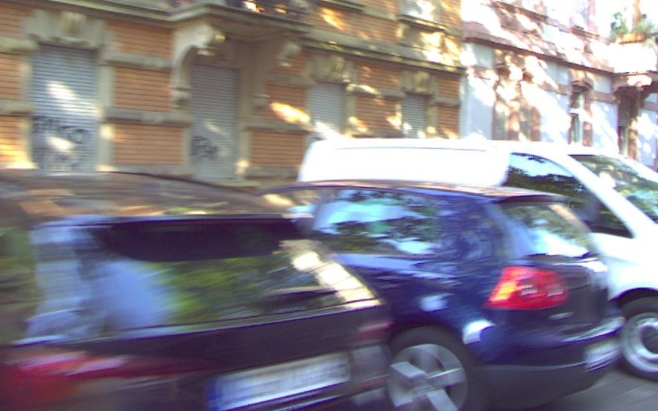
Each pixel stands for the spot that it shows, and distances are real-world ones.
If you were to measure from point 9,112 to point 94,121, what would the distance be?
4.70ft

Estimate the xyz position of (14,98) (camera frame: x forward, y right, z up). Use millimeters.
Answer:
(9773, -4303, 1421)

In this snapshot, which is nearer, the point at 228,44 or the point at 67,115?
the point at 67,115

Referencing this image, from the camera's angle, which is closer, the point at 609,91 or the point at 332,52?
the point at 332,52

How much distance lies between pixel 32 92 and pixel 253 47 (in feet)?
13.6

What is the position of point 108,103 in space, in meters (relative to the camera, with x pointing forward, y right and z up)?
(10.89, -3.31, 1.48)

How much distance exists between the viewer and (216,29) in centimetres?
1121

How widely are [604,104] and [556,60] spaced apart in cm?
345

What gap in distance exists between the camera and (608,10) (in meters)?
23.5

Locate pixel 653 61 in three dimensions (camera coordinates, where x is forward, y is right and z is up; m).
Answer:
(23.02, 9.33, 4.05)

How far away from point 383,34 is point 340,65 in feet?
5.01

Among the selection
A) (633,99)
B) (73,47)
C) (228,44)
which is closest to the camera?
(73,47)

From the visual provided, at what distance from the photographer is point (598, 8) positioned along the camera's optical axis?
23.0 meters

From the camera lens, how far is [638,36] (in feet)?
76.2

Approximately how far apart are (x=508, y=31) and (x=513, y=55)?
0.58 meters

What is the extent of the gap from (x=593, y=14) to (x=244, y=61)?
1395 centimetres

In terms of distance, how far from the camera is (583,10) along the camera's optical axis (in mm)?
22697

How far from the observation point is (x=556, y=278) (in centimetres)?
447

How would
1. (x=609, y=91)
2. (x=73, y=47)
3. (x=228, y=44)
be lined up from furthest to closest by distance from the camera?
1. (x=609, y=91)
2. (x=228, y=44)
3. (x=73, y=47)

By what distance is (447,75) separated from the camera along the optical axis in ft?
57.4

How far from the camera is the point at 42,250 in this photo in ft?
7.95

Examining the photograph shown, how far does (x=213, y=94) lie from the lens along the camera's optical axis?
41.4 feet

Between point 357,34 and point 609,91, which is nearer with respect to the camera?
point 357,34
